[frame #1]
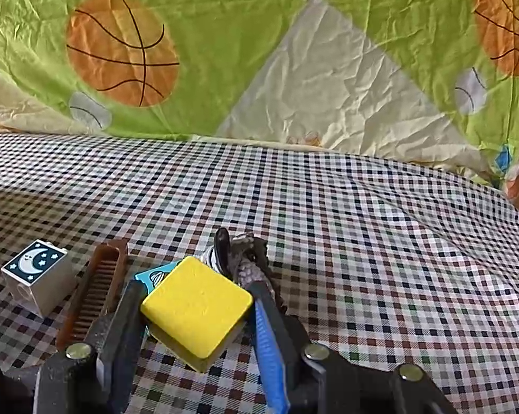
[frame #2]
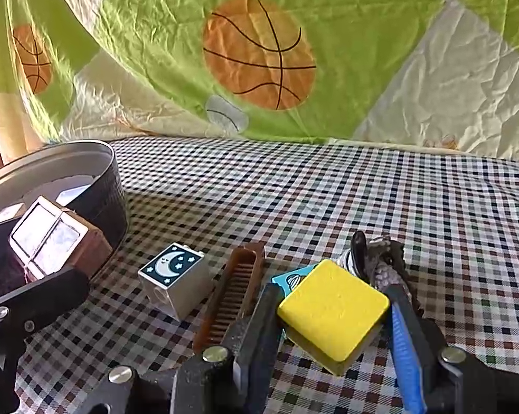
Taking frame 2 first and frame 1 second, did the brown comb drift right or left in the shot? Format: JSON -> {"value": "left"}
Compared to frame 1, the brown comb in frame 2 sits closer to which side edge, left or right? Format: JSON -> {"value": "right"}
